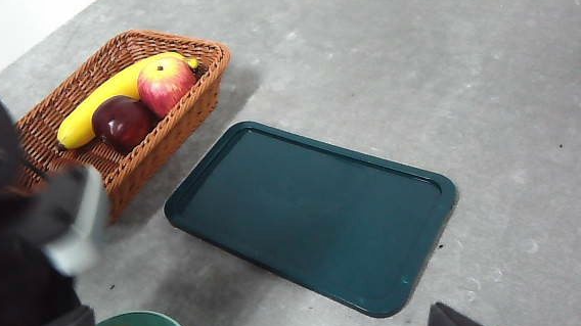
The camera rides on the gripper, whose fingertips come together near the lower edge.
Distance from the end of the fingers to the dark teal tray @ <343, 222>, please.
(A) 18.1 centimeters
(B) 9.8 centimeters
(C) 33.3 centimeters
=> C
What is the separation between the fingertips and the basket @ <125, 173>?
(A) 142.5 centimeters
(B) 278.4 centimeters
(C) 72.9 centimeters
(D) 37.3 centimeters
=> D
